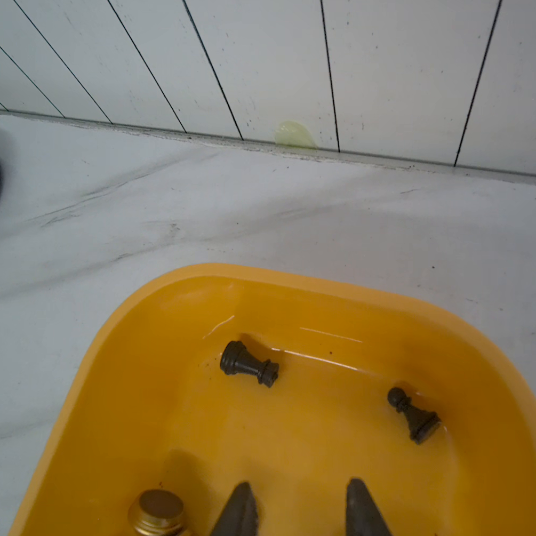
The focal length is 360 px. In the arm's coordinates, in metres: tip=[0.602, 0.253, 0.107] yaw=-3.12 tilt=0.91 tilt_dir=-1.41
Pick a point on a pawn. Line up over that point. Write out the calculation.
Pawn: at (414, 414)
Where the gripper would land: (329, 491)
Gap right in the picture ~ 0.041 m
Gap up in the picture ~ 0.030 m
Picture right, in the arm's axes = (cos(yaw), sin(yaw)) = (cos(-3.12), sin(-3.12)) = (-1.000, -0.022)
Picture up, in the arm's axes = (-sin(yaw), cos(yaw)) = (0.022, -1.000)
Move = gap right * picture right + gap up * picture up = 0.041 * (-1.000, -0.022) + 0.030 * (0.022, -1.000) = (-0.040, -0.031) m
New position = tip + move = (0.602, 0.253) + (-0.040, -0.031) = (0.562, 0.222) m
Length of the move = sqrt((-0.040)**2 + (-0.031)**2) = 0.051 m
Already lined up (within 0.02 m)? 0.051 >= 0.02, so no
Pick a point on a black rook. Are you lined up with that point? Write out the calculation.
Black rook: at (247, 363)
Where the gripper would land: (329, 491)
Gap right in the picture ~ -0.038 m
Gap up in the picture ~ 0.054 m
Picture right, in the arm's axes = (cos(yaw), sin(yaw)) = (cos(-3.12), sin(-3.12)) = (-1.000, -0.022)
Picture up, in the arm's axes = (-sin(yaw), cos(yaw)) = (0.022, -1.000)
Move = gap right * picture right + gap up * picture up = -0.038 * (-1.000, -0.022) + 0.054 * (0.022, -1.000) = (0.039, -0.053) m
New position = tip + move = (0.602, 0.253) + (0.039, -0.053) = (0.641, 0.200) m
Length of the move = sqrt(0.039**2 + (-0.053)**2) = 0.066 m
Lined up (within 0.02 m)? 0.066 >= 0.02, so no
